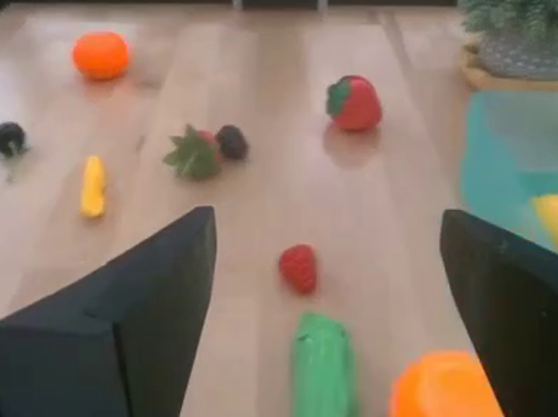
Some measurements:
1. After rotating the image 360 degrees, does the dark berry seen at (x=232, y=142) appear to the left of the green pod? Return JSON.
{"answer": "yes"}
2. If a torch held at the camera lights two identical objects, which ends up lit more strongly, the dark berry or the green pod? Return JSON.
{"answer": "the green pod"}
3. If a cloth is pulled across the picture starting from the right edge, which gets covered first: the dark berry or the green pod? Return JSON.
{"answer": "the green pod"}
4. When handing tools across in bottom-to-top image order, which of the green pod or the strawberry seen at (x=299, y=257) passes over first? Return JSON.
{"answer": "the green pod"}
